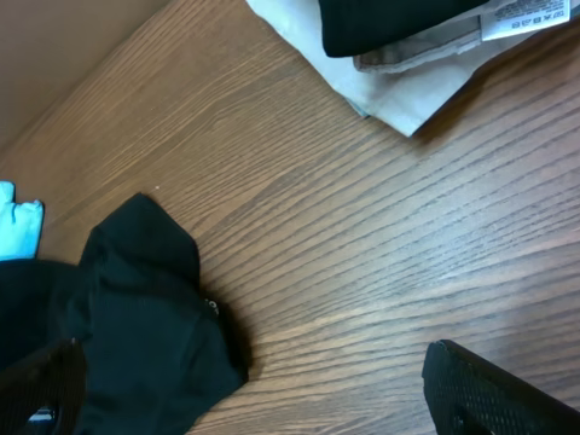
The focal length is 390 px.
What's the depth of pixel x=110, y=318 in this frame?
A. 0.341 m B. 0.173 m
A.

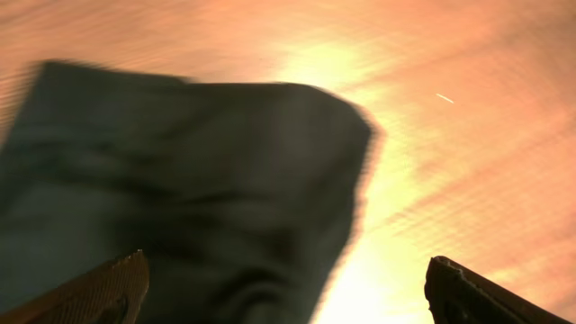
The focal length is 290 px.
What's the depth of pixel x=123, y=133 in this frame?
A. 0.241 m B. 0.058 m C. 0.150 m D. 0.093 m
A.

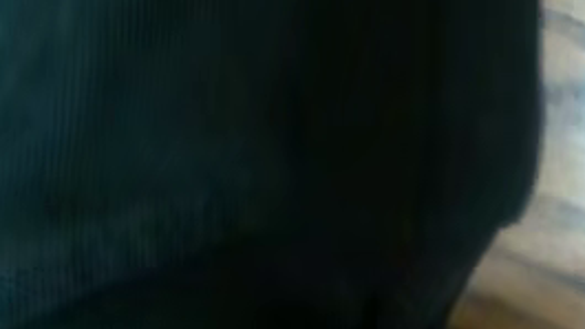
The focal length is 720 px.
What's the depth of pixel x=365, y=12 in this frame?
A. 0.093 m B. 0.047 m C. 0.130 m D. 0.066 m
A.

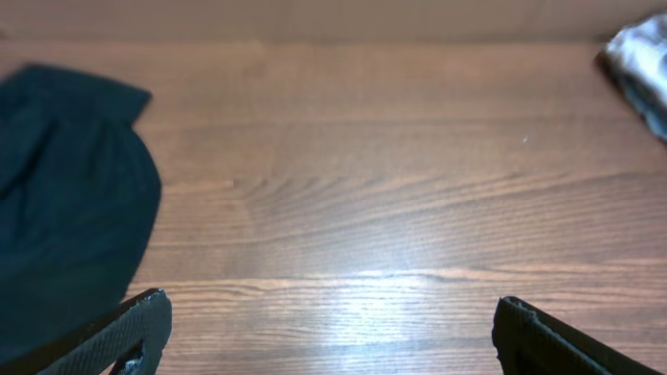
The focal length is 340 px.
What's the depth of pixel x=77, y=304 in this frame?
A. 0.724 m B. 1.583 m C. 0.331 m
C.

